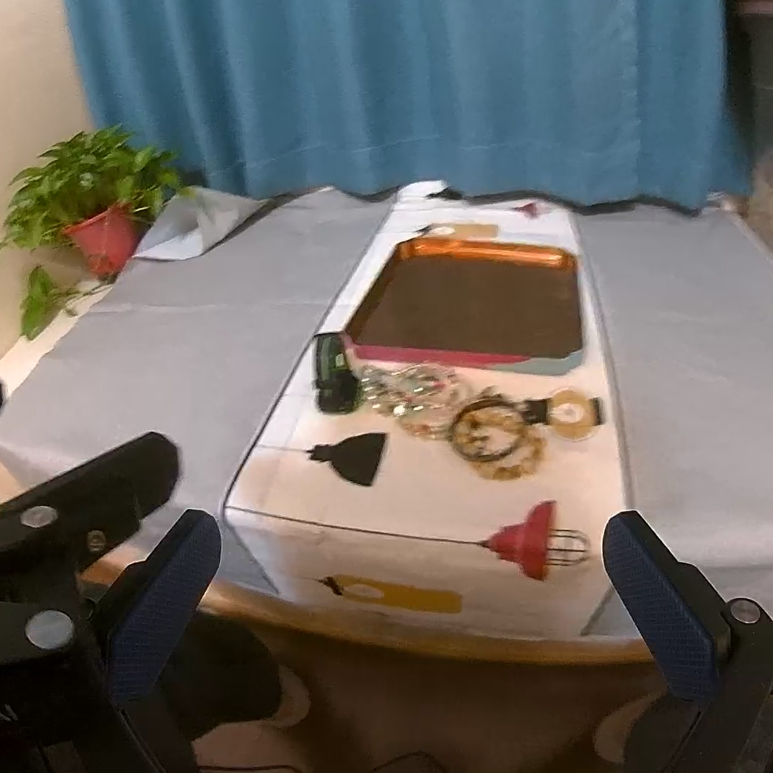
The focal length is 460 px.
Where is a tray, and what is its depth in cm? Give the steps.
Pixel: (475, 304)
Edge pixels: (366, 295), (580, 313)
Size in pixels = sqrt((580 - 366)^2 + (313 - 295)^2) = 215 px
Real size ≈ 25.8 cm
Distance = focal length * real size / size in pixels = 460 * 25.8 / 215 = 55.2 cm
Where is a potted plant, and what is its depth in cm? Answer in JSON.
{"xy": [98, 191], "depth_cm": 63.7}
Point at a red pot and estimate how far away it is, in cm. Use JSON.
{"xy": [106, 237], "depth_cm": 67.5}
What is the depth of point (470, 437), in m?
0.377
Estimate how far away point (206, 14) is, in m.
0.585
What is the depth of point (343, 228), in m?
0.746
